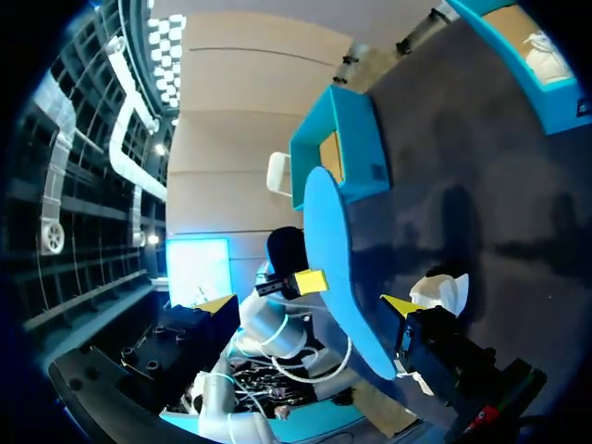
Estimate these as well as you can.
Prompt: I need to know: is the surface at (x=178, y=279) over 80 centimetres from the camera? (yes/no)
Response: yes

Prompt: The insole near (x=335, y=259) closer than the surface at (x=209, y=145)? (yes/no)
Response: yes

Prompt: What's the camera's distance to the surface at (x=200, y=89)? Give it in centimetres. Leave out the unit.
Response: 145.4

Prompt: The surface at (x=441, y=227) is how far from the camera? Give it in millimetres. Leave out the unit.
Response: 328

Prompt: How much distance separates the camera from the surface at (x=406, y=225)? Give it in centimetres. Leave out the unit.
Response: 41.8

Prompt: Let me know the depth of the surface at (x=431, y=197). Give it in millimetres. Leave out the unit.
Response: 349

